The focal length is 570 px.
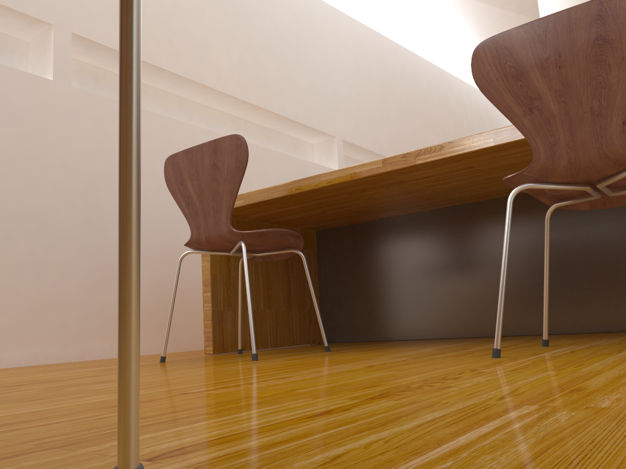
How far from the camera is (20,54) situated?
2.61 metres

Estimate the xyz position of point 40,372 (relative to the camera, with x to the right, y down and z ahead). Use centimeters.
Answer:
(-81, 41, 170)

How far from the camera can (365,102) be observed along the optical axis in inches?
186

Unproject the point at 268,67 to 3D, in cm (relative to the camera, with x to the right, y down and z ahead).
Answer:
(-29, -109, 373)

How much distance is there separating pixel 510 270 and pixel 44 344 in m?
1.88

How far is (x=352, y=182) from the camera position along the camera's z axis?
1934 mm

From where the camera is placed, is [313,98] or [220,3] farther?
[313,98]

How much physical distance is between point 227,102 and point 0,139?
59.0 inches

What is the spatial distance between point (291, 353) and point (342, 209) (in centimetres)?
71

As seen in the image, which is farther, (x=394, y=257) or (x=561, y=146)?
(x=394, y=257)

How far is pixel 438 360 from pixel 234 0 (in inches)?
118

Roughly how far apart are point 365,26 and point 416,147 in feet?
3.90

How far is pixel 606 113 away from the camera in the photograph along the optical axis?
1.12 meters

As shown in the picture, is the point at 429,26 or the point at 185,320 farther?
the point at 429,26

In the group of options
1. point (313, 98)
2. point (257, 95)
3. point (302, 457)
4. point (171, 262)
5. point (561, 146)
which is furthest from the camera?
point (313, 98)

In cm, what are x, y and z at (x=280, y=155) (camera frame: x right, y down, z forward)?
(-21, -51, 369)

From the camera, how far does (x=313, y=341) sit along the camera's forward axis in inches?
108

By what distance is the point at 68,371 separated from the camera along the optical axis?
1.64 meters

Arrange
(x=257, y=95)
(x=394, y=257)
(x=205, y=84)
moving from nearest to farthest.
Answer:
(x=394, y=257), (x=205, y=84), (x=257, y=95)

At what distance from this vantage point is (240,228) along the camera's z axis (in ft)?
8.04

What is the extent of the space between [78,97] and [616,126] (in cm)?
223

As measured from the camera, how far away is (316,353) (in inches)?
71.4

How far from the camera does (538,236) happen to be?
7.32ft
